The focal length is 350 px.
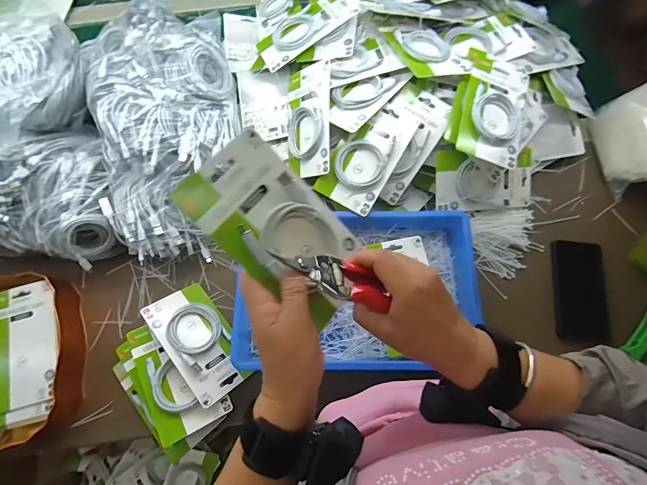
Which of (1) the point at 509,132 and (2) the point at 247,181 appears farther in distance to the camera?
(1) the point at 509,132

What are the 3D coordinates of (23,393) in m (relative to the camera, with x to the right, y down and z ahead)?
(-0.437, 0.221, 0.507)

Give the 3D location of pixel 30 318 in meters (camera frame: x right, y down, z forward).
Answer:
(-0.453, 0.118, 0.538)

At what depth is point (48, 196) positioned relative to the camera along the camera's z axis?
1.794 ft

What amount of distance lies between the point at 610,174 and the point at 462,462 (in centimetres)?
65.1

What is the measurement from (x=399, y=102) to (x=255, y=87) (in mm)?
284

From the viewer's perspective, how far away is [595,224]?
2.024ft

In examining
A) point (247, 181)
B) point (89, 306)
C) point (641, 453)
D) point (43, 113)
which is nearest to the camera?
point (641, 453)

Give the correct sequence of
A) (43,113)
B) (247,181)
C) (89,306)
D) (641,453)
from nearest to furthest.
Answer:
(641,453), (247,181), (43,113), (89,306)

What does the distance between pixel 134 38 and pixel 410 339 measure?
693 millimetres

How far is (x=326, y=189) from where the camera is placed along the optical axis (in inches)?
22.32

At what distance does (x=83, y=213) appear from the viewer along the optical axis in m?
0.540

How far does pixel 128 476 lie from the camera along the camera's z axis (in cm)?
79.8

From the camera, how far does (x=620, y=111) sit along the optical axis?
606 millimetres

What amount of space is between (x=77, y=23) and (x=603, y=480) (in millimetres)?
1112

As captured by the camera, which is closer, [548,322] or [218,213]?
[218,213]

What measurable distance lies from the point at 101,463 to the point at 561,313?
3.554 ft

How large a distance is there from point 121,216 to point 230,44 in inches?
16.29

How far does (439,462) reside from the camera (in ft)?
0.763

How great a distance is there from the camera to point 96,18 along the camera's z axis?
79.0 cm

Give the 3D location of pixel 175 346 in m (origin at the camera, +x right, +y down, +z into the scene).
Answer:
(-0.221, 0.155, 0.517)

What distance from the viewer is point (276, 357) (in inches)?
10.55

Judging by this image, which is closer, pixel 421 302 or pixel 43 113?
pixel 421 302
